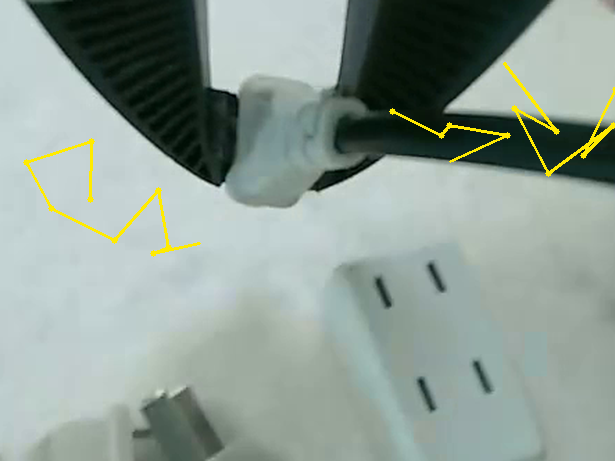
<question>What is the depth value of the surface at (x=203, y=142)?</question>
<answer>~11.7 centimetres</answer>
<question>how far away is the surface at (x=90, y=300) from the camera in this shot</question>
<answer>~14.9 centimetres</answer>
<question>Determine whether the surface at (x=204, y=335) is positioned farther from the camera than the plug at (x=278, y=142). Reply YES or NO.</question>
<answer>YES</answer>
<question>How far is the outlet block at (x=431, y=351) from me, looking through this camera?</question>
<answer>~12.0 centimetres</answer>
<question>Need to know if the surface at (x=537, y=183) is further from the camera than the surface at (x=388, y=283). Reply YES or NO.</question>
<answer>YES</answer>
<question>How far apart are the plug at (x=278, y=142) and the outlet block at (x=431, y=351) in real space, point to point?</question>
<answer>~4.9 centimetres</answer>
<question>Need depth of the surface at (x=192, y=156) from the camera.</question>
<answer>~12.2 centimetres</answer>
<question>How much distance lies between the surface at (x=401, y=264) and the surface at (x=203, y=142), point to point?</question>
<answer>~4.6 centimetres</answer>
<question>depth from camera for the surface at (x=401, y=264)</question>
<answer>~12.7 centimetres</answer>
